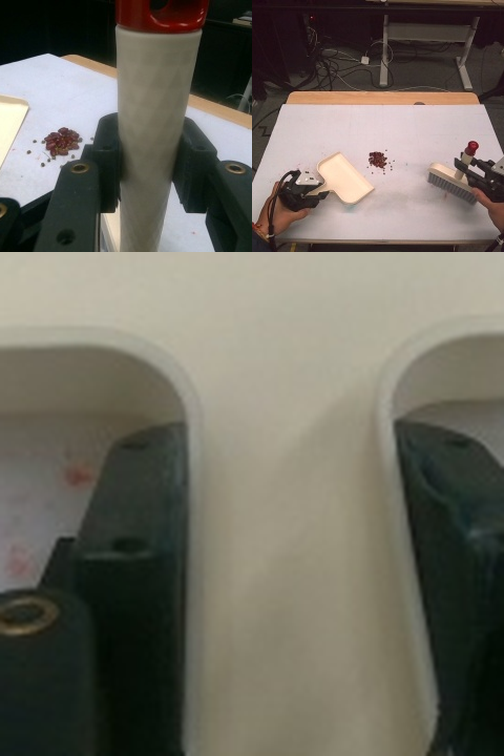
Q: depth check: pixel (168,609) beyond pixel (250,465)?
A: No.
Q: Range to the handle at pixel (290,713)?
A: Its depth is about 96 millimeters.
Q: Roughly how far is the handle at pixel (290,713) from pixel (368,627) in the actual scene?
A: approx 14 millimeters
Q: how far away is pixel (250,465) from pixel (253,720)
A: Approximately 35 millimeters.
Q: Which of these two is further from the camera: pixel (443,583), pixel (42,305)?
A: Farther: pixel (42,305)
